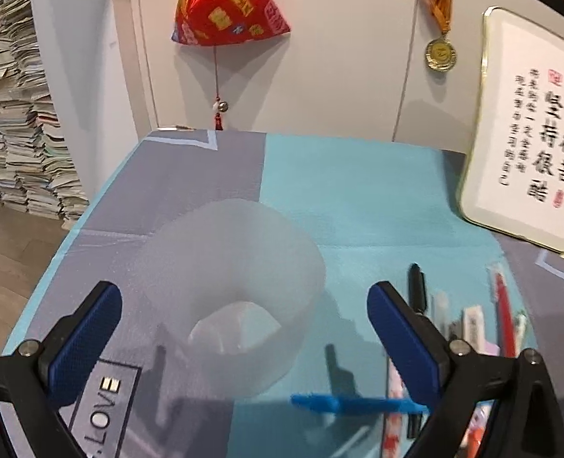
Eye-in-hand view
[INFO] direct distance the translucent cup seen at <233, 299>–the spot at pixel <282, 110>: 0.458 metres
[INFO] more distant of the spot at pixel <190, 205> / the translucent cup seen at <233, 299>: The spot at pixel <190, 205>
[INFO] the spot at pixel <338, 161> rearward offset from the spot at pixel <487, 78>: 0.117 metres
[INFO] sensor-to-spot at pixel <232, 17> distance: 0.330 metres
